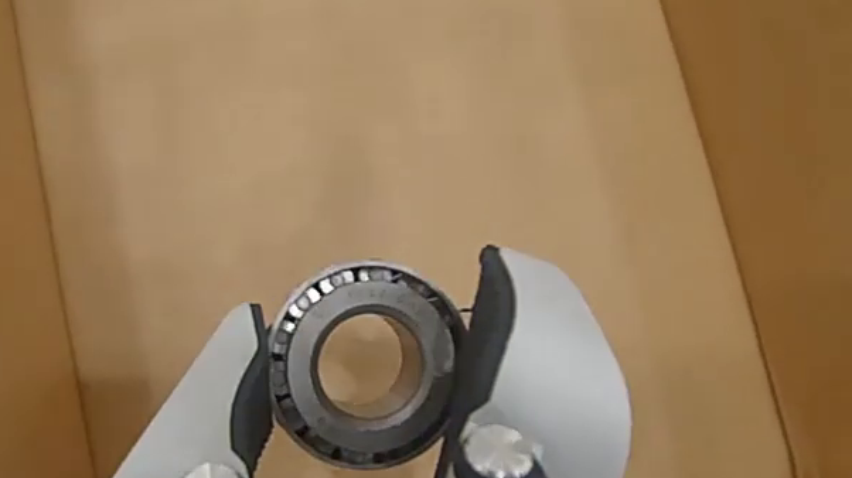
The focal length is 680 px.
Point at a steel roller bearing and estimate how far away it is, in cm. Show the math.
Position in the image: (388, 430)
Edges: (345, 465), (377, 261)
Span in the image = √((377 - 345)² + (465 - 261)²) = 206 px
Actual span ≈ 3.7 cm
Depth = focal length × actual span / span in the image = 680 × 3.7 / 206 = 12.2 cm
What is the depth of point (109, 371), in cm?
19.1
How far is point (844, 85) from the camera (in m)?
0.158
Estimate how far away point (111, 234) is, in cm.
19.5
